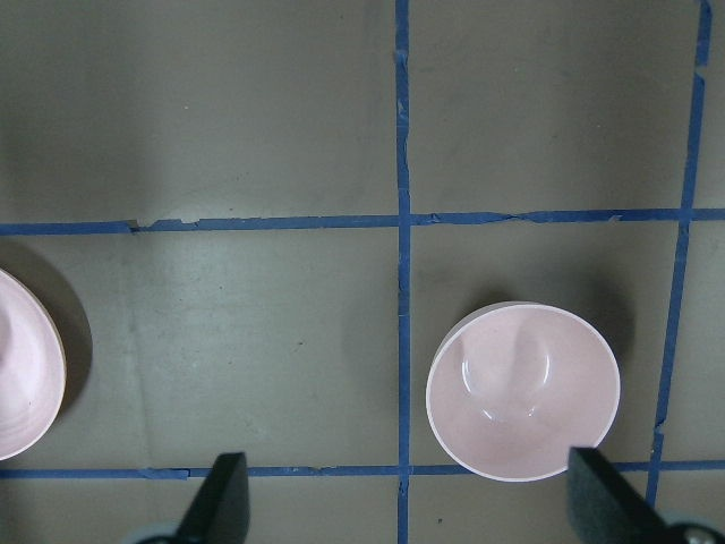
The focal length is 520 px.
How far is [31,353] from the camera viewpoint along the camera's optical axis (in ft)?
1.540

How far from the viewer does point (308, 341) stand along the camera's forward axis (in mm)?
468

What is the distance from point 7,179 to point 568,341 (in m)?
0.490

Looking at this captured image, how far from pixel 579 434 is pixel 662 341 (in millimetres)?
119

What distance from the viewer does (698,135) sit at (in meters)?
0.424

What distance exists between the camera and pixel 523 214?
0.441 meters

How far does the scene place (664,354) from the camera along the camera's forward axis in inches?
18.45

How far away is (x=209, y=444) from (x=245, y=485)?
38.2cm

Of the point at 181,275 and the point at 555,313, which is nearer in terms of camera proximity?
the point at 555,313

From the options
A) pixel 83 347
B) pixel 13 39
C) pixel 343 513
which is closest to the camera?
pixel 13 39

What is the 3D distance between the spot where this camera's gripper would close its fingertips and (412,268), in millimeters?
300

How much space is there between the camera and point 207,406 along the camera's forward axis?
0.483 meters

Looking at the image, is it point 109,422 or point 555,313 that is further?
point 109,422

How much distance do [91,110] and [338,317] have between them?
266 mm

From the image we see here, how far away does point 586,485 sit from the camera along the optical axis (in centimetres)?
13.3

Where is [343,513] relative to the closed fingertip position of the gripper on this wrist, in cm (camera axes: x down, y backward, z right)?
(17.9, -34.9, -3.6)

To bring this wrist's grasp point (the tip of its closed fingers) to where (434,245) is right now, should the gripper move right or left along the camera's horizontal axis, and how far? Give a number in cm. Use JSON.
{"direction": "right", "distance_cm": 4.5}

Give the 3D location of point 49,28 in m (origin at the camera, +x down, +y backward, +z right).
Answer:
(-0.189, -0.410, -0.253)

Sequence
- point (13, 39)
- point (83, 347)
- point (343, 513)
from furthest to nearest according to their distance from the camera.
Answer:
point (343, 513)
point (83, 347)
point (13, 39)

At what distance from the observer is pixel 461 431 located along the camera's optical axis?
1.448 feet

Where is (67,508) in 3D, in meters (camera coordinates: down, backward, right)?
(0.236, -0.511, -0.296)

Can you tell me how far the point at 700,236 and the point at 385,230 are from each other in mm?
267

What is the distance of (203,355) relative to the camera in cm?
47.2

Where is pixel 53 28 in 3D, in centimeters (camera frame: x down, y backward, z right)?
(-18.9, -41.0, -24.9)

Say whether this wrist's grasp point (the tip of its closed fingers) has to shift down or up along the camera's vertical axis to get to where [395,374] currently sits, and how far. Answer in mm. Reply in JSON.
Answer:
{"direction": "down", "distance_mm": 36}

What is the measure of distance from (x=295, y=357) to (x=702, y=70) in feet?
1.350

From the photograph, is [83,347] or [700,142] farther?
[83,347]
